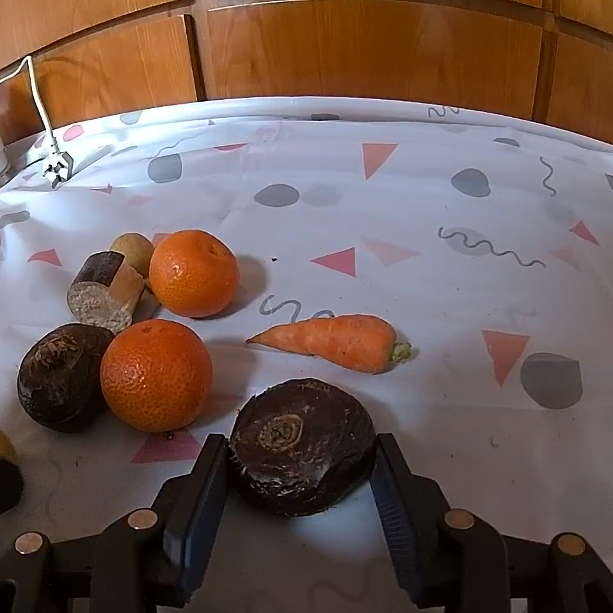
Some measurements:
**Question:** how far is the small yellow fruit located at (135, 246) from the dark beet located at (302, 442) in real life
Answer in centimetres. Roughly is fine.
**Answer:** around 14 centimetres

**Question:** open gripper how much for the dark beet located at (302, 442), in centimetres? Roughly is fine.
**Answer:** around 4 centimetres

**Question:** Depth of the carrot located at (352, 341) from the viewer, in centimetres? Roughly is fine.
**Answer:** around 14 centimetres

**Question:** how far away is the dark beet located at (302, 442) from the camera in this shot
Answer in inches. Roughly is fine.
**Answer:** around 4 inches

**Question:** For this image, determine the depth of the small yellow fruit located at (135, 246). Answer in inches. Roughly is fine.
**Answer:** around 7 inches

